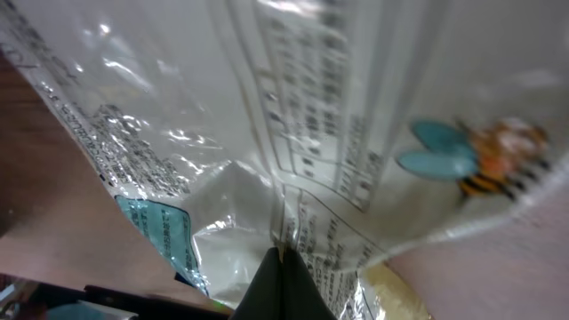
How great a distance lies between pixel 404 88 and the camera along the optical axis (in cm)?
6.8

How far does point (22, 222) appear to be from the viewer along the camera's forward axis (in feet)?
0.786

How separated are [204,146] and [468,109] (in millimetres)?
79

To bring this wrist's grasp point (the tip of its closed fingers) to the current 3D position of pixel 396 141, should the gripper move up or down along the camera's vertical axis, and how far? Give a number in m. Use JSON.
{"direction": "up", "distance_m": 0.039}

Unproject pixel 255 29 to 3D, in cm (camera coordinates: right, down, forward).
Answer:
(-0.7, -3.0, 6.5)

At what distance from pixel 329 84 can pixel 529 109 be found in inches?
1.83

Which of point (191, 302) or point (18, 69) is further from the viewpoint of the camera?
point (191, 302)

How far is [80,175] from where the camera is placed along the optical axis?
0.146 m

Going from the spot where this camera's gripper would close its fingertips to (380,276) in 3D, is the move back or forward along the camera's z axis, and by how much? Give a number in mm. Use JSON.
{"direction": "forward", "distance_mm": 51}

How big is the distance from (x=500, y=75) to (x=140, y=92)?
9.5 cm

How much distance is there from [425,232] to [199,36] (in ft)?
0.335

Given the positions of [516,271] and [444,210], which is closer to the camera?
[444,210]

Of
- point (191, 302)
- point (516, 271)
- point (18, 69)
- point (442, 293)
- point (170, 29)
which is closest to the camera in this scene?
point (170, 29)

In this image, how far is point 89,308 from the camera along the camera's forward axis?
40.6 cm

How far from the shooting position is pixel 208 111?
0.088 metres

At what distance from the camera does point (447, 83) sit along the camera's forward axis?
0.065 m

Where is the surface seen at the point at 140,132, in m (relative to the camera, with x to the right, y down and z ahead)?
(-0.050, -0.010, 0.100)

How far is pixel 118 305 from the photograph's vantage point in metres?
0.395

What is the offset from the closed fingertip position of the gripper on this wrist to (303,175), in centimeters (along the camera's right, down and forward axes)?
(0.7, -2.9, 0.1)

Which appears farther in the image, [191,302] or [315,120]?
[191,302]

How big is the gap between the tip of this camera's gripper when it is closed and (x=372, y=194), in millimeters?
38

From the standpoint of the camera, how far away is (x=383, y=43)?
6.1 cm

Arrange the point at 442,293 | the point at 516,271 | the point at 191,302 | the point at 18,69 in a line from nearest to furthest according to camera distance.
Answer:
1. the point at 18,69
2. the point at 516,271
3. the point at 442,293
4. the point at 191,302

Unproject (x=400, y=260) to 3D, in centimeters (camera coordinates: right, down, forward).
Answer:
(5.5, 4.8, 13.7)

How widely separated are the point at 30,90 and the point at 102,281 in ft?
1.172

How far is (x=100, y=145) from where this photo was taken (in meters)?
0.110

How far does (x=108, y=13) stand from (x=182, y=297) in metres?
0.333
